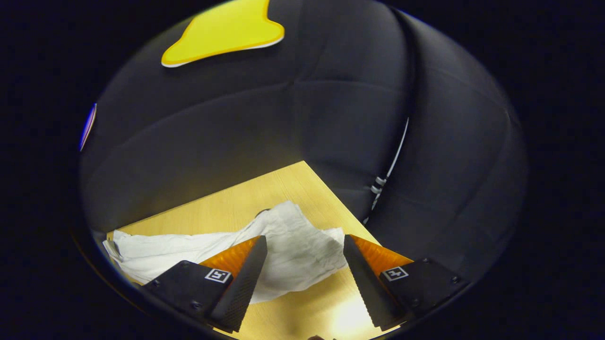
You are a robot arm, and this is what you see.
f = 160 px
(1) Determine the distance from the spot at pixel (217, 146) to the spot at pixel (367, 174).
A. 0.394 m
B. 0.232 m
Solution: A
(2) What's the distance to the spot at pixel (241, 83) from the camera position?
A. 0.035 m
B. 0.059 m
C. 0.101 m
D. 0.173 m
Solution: D
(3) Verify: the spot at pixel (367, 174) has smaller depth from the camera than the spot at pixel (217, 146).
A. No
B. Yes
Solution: A
